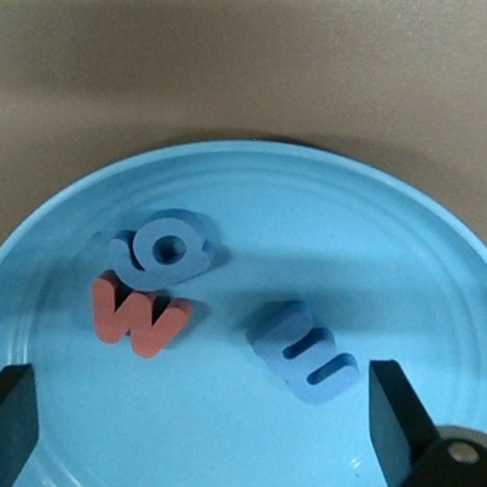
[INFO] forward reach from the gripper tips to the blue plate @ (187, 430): 4.5 cm
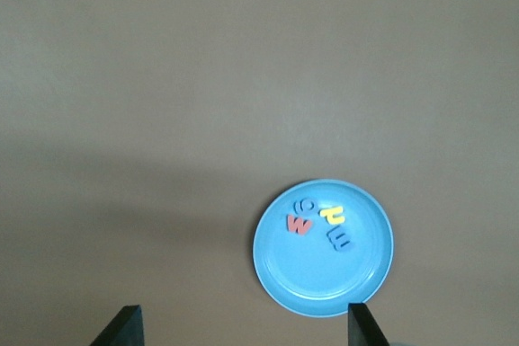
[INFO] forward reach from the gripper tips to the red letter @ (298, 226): 32.3 cm
